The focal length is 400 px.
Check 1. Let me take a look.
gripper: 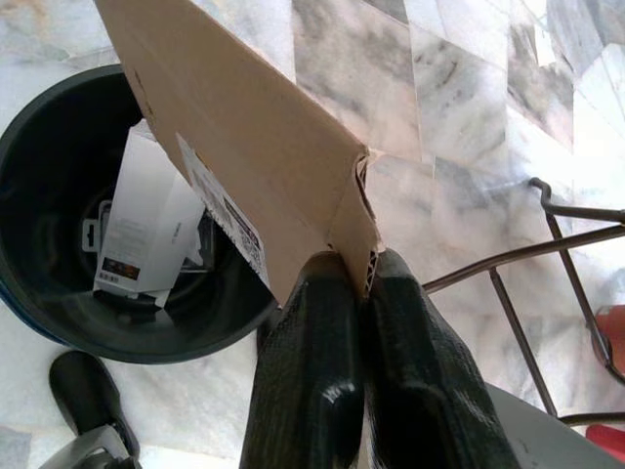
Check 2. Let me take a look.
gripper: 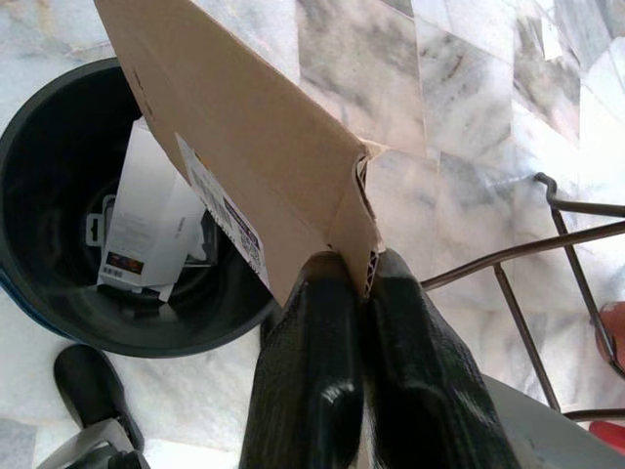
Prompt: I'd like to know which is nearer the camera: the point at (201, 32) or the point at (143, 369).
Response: the point at (201, 32)

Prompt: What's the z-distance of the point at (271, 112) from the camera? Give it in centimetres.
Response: around 10.0 centimetres

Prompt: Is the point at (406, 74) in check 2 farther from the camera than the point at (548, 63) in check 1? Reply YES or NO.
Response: NO

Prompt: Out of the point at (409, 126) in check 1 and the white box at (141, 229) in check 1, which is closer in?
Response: the white box at (141, 229) in check 1

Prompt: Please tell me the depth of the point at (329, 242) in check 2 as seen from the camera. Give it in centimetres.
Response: around 9.6 centimetres

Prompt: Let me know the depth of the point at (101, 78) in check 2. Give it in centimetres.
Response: around 37.1 centimetres

